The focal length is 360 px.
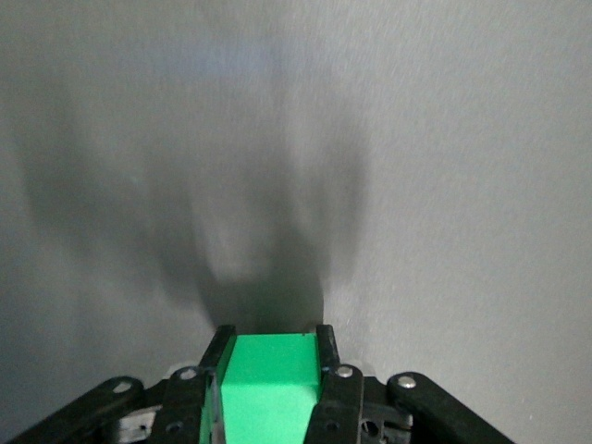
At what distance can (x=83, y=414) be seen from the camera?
9.7 cm

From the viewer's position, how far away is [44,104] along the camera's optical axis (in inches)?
5.53

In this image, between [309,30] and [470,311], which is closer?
[309,30]

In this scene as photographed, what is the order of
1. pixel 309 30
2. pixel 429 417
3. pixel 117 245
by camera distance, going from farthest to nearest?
pixel 117 245 → pixel 309 30 → pixel 429 417

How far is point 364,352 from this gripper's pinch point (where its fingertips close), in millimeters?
45

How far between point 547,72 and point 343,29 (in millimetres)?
85

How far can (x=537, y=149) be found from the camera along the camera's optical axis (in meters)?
0.153

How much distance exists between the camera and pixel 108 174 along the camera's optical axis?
5.86 inches

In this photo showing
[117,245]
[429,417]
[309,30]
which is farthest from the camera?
[117,245]

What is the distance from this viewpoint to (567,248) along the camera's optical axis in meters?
0.166

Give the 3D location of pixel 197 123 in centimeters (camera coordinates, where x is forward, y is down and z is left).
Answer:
(14.5, -4.2, 4.1)

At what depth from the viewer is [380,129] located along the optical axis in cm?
14.8

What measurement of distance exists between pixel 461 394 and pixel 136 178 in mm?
192

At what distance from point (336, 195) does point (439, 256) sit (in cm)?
5.7

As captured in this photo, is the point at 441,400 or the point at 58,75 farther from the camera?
the point at 58,75

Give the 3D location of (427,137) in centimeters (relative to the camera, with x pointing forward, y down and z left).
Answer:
(15.0, -3.7, -5.4)

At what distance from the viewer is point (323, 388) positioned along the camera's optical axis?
0.112 m

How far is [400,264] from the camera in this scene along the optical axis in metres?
0.165

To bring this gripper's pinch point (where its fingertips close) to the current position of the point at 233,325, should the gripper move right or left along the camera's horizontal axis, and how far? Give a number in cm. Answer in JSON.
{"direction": "left", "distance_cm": 1.9}

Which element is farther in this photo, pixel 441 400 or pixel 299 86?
pixel 299 86

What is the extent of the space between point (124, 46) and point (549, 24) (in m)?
0.166

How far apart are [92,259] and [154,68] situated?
86mm

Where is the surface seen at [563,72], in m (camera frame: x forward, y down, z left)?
(0.145, -0.063, -0.108)

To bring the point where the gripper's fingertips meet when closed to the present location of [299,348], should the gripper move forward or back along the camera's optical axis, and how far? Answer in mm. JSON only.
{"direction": "back", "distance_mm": 25}

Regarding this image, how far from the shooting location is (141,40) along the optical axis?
0.445 feet

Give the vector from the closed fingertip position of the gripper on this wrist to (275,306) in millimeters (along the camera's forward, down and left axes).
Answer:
(4, -24, 1)

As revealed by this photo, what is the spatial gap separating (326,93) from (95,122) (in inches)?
3.67
